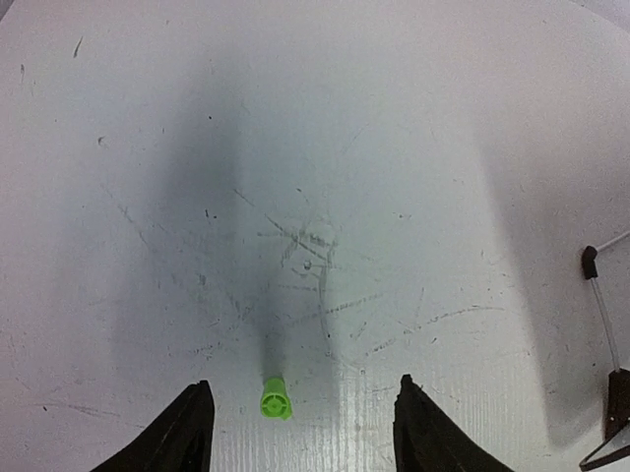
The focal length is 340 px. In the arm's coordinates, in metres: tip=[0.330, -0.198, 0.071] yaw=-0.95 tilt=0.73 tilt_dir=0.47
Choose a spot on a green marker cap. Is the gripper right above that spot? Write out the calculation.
Green marker cap: pixel (276, 398)
Where the gripper would land: (289, 368)
Offset right in the image: about -0.008 m
Offset up in the image: about -0.009 m
Image right, in the arm's axes = (cos(yaw), sin(yaw)) = (cos(-0.95), sin(-0.95)) = (0.582, -0.813)
Image up, in the arm's axes = (-sin(yaw), cos(yaw)) = (0.813, 0.582)
Move = offset right * image right + offset up * image up = -0.008 * (0.582, -0.813) + (-0.009) * (0.813, 0.582) = (-0.012, 0.001) m
New position = tip + move = (0.330, -0.198) + (-0.012, 0.001) = (0.318, -0.197) m
Length of the move = sqrt((-0.012)^2 + 0.001^2) = 0.012 m
Lined up (within 0.02 m)? 0.012 < 0.02, so yes
